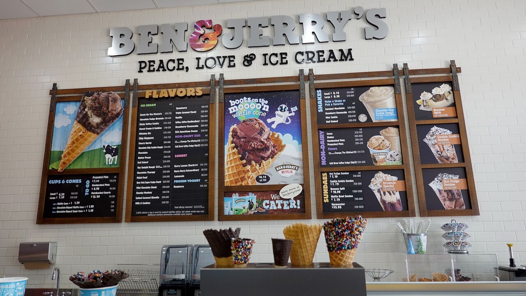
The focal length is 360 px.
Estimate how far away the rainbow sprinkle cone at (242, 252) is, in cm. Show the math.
Opposite edges: (241, 238), (241, 266)
Physical span ≈ 12.0 cm
Span in the image = 266 - 238 = 28 px
Distance = focal length × physical span / span in the image = 360 × 12.0 / 28 = 154.3 cm
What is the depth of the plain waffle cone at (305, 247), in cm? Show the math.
Opposite edges: (301, 222), (301, 266)
Physical span ≈ 18.8 cm
Span in the image = 266 - 222 = 44 px
Distance = focal length × physical span / span in the image = 360 × 18.8 / 44 = 153.8 cm
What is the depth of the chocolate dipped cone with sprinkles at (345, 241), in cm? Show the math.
Opposite edges: (345, 217), (345, 266)
Physical span ≈ 20.9 cm
Span in the image = 266 - 217 = 49 px
Distance = focal length × physical span / span in the image = 360 × 20.9 / 49 = 153.6 cm
